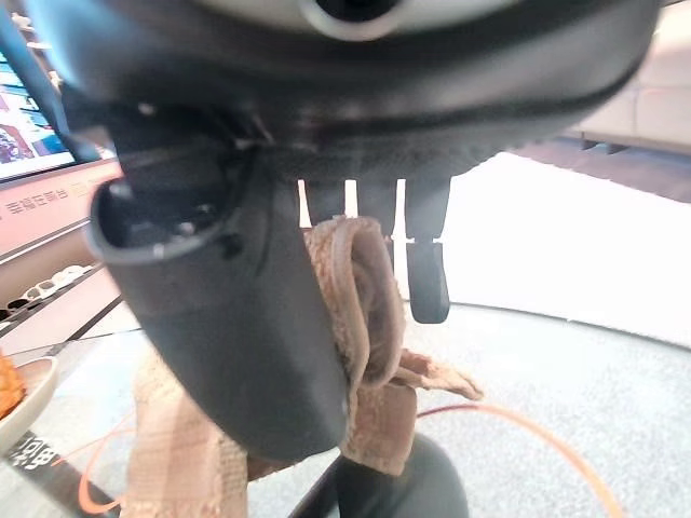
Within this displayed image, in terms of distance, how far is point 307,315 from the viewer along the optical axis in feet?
0.22

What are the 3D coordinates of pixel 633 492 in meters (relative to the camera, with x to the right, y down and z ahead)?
(0.138, 0.107, 0.152)

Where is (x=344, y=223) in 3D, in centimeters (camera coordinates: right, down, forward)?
(0.0, -1.1, 8.0)

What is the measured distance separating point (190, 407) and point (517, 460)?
0.565 ft

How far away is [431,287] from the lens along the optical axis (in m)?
0.14

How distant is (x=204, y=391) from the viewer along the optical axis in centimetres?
6.4

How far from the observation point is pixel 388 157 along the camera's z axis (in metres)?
0.06

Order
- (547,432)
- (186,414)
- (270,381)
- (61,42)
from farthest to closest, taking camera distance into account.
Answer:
(547,432) → (186,414) → (270,381) → (61,42)

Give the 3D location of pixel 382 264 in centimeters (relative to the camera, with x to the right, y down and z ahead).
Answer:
(1.0, -0.1, 8.4)

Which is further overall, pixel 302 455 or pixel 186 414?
pixel 186 414

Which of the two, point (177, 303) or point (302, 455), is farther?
point (302, 455)

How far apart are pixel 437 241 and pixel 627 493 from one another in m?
0.15

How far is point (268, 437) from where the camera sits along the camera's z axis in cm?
7.3

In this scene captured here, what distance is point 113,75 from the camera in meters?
0.04

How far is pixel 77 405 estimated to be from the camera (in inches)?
11.84

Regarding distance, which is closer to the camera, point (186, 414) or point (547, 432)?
point (186, 414)

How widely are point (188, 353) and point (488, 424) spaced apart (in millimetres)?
200

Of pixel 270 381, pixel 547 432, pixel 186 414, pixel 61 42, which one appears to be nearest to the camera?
pixel 61 42

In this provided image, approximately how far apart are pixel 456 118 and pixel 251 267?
40mm

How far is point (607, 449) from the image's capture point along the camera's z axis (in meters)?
0.18

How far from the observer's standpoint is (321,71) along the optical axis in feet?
0.14

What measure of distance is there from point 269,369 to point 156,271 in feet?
0.09
